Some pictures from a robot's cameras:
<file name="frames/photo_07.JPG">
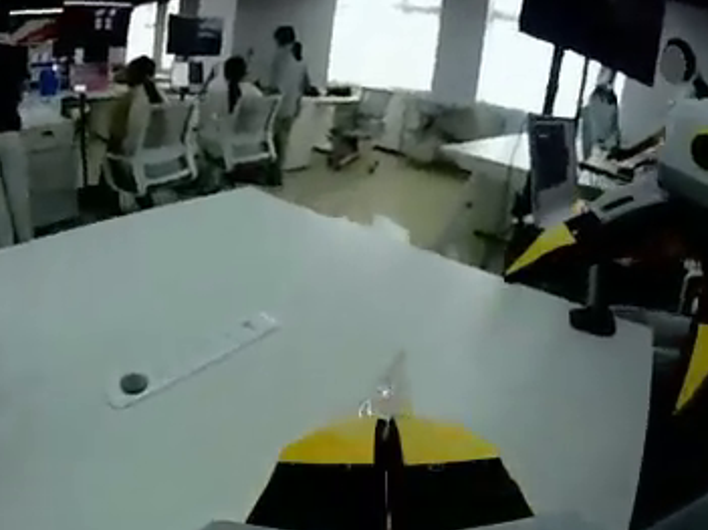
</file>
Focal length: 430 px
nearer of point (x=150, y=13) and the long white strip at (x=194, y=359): long white strip at (x=194, y=359)
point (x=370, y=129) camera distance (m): 4.89
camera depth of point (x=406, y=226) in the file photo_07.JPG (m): 3.36
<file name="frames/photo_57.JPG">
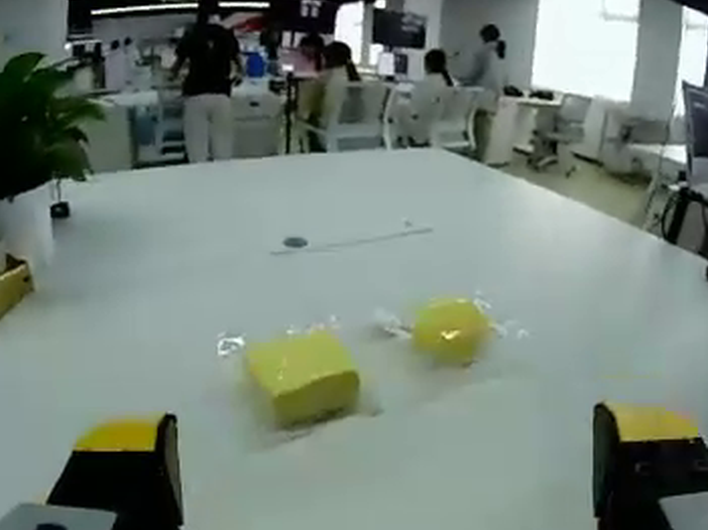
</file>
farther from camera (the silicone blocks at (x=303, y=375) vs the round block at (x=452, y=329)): round block
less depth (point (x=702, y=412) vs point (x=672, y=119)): point (x=702, y=412)
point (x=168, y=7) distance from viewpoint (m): 5.18
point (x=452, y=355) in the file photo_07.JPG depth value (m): 0.64
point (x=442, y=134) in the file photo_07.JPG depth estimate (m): 5.06
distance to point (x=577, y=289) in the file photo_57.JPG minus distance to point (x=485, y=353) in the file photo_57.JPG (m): 0.12
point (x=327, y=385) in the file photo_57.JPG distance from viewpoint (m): 0.36
